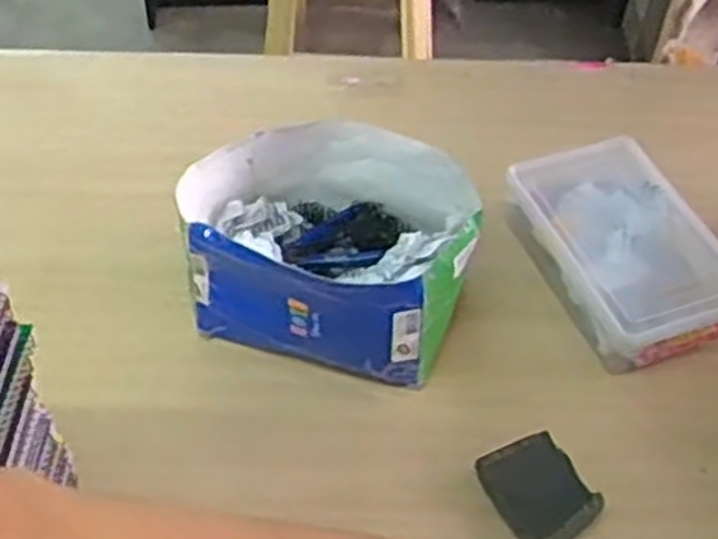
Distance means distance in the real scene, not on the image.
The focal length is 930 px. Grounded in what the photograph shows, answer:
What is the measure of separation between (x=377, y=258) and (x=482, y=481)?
0.230 metres

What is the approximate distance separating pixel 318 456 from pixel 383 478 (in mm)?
60

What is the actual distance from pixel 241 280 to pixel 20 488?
0.539m

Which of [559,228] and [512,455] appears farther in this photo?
[559,228]

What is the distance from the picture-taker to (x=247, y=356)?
88.4cm

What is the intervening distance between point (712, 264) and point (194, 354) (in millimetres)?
517

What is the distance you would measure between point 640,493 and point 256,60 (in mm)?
675

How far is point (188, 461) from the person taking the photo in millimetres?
824

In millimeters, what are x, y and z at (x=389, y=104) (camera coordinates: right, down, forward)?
(40, -219, 1239)

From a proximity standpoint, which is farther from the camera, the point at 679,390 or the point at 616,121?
the point at 616,121

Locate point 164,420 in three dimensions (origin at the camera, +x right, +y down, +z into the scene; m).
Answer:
(-0.176, 0.137, 0.840)

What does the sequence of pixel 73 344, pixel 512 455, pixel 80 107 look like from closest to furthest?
pixel 512 455, pixel 73 344, pixel 80 107

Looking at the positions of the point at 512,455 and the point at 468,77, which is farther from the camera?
the point at 468,77

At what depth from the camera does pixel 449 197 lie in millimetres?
903

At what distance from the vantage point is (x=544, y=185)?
3.349 feet

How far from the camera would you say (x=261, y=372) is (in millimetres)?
870

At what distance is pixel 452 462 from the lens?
2.718 ft

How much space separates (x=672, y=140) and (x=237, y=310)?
70.8cm

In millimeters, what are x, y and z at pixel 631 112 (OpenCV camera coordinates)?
(366, -211, 1263)

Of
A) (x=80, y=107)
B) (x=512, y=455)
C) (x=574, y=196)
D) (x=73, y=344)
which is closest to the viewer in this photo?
(x=512, y=455)

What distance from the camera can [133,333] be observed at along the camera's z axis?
0.892 meters

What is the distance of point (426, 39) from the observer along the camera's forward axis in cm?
260.5

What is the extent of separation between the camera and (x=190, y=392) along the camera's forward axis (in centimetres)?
85.3
